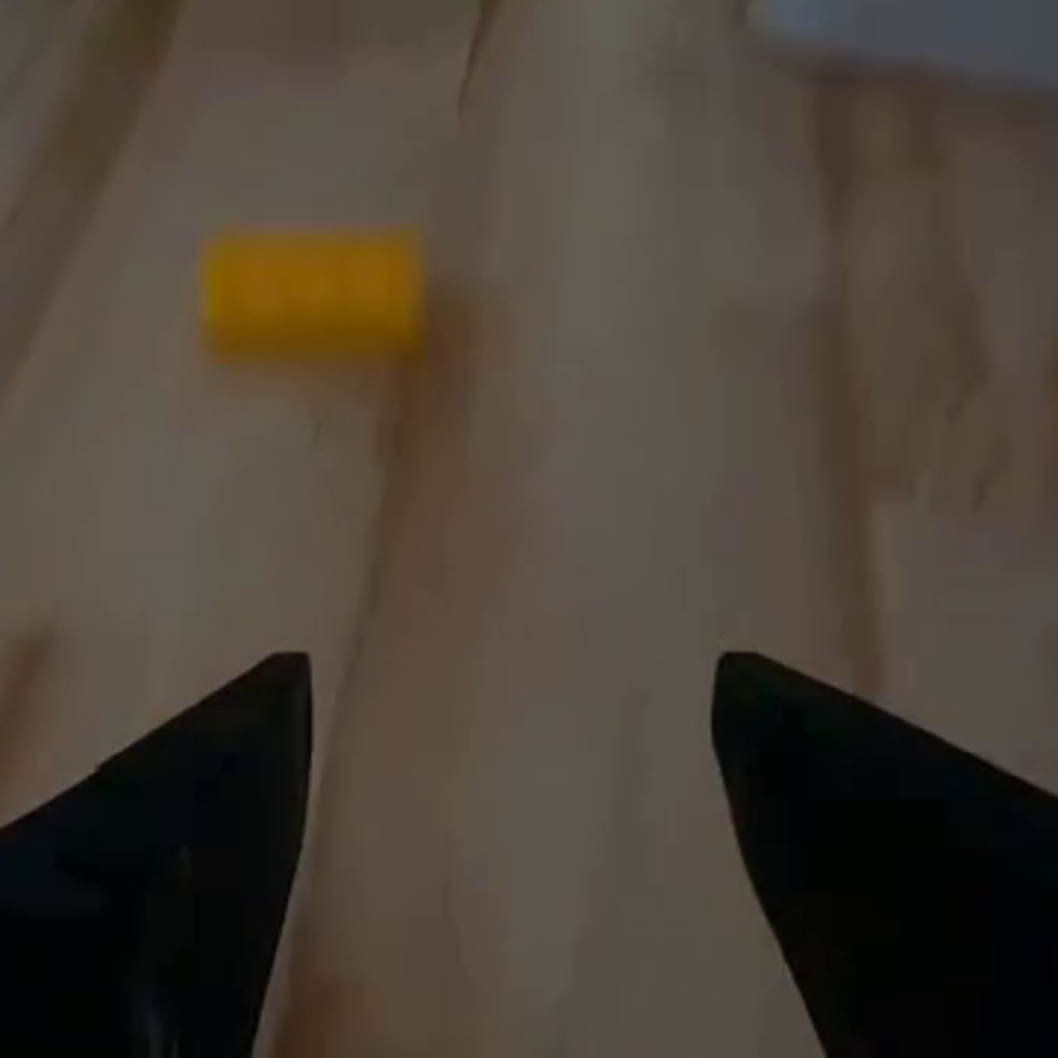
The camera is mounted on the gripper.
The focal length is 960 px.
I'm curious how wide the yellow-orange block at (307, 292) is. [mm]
36

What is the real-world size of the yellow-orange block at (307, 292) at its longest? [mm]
62

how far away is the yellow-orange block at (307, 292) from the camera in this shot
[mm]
275

